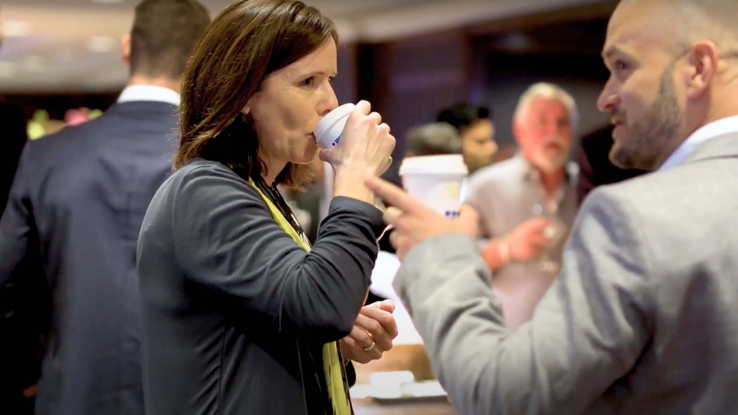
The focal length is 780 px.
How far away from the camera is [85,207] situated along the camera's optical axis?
73.0 inches

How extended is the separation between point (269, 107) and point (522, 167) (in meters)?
2.98

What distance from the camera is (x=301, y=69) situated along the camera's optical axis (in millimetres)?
1204

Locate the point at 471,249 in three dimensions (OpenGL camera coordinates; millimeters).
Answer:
(132, -54, -1001)

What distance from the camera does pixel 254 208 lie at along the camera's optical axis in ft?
3.57

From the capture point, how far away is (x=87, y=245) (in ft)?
6.05

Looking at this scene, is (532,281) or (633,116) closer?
(633,116)

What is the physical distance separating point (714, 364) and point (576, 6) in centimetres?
604

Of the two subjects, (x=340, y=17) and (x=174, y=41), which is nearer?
(x=174, y=41)

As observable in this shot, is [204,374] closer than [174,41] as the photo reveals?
Yes

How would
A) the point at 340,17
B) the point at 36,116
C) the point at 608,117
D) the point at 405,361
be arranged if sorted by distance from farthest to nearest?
the point at 36,116 → the point at 340,17 → the point at 608,117 → the point at 405,361

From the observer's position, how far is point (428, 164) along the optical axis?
1073 millimetres

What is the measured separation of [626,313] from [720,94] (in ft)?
1.24

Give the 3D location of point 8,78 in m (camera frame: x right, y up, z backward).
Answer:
(-5.96, 2.14, -12.92)

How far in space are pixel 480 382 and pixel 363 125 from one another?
425 millimetres

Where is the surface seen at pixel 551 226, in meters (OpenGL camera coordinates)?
(0.89, -0.09, -3.82)

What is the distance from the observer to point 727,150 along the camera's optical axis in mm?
982

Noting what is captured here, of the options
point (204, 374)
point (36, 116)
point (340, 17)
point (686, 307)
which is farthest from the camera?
point (36, 116)

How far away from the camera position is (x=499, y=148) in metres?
7.22

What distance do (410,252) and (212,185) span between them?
0.96 feet

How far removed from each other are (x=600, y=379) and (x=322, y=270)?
14.7 inches

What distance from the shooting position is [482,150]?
4.25m

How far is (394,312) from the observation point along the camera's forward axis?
2354 millimetres
